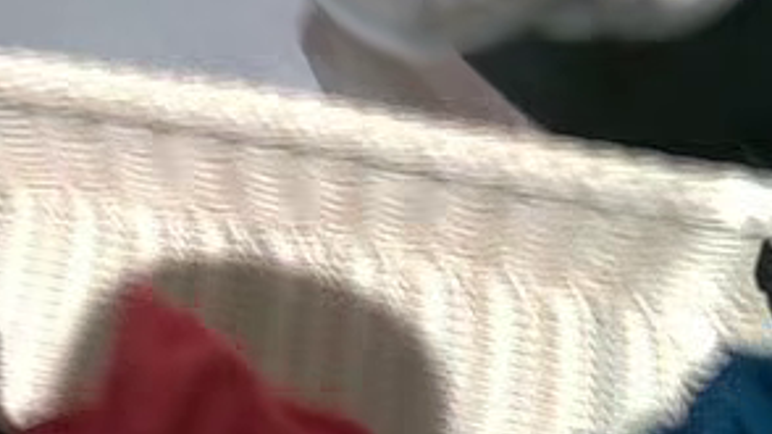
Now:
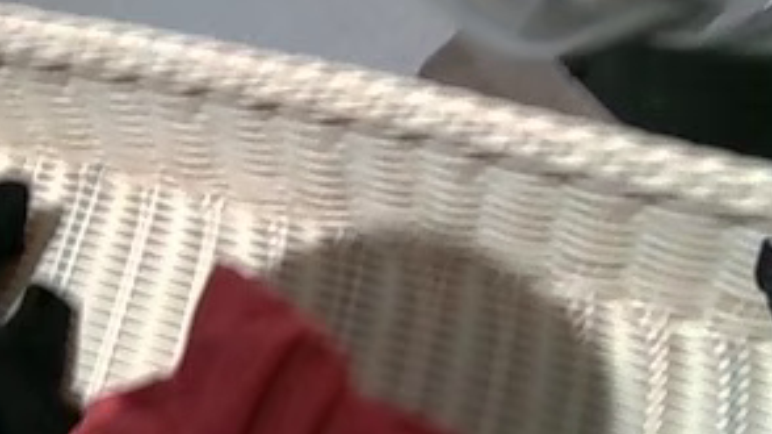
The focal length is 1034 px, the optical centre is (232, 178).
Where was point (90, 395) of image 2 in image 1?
[11, 407]
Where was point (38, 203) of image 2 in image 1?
out of view
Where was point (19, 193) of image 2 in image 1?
out of view
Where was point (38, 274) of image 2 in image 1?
out of view
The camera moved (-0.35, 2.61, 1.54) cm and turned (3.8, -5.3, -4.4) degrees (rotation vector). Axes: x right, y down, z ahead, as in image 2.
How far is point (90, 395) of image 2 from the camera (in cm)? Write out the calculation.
Match in image 1: (11, 407)
Lens distortion: small
Corrected for the turn = (11, 407) rotated by (-3.8, 5.3, 4.4) degrees = (87, 462)
Shift in y = 462 − 395 = 67 px
Pixels from centre = 462 − 178 = 284 px
Depth = (focal length × move down − pixels from centre × move ahead) / shift = (1034 × 2.61 − 284 × 1.54) / 67 = (2698.74 − 437.36) / 67 = 2261.38 / 67 = 33.8 cm
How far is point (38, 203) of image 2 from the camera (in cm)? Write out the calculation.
Match in image 1: out of view, so can't triangulate
Depth by eye ≈ 37.6 cm
